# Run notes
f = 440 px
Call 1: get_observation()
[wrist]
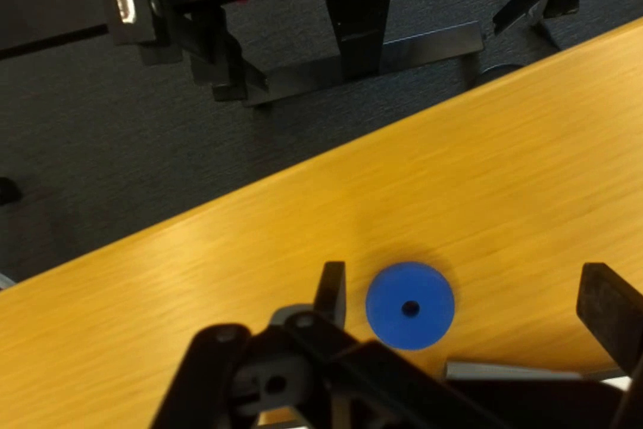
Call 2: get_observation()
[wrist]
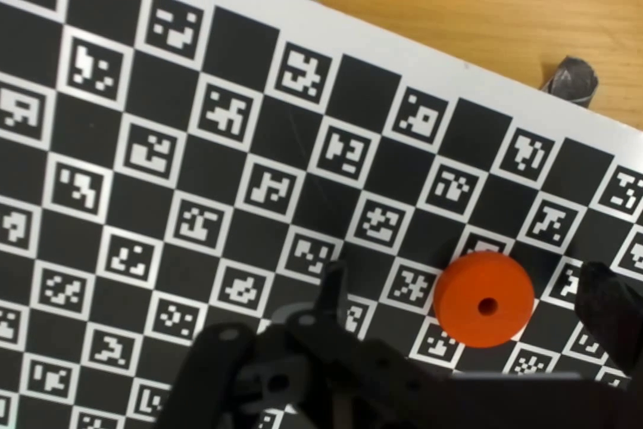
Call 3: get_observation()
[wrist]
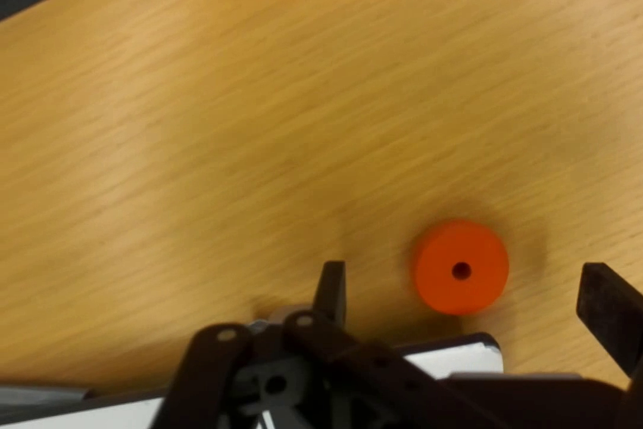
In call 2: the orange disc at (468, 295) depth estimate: 16 centimeters
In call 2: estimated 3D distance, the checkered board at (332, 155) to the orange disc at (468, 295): 7 centimeters
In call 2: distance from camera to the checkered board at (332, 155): 15 centimeters
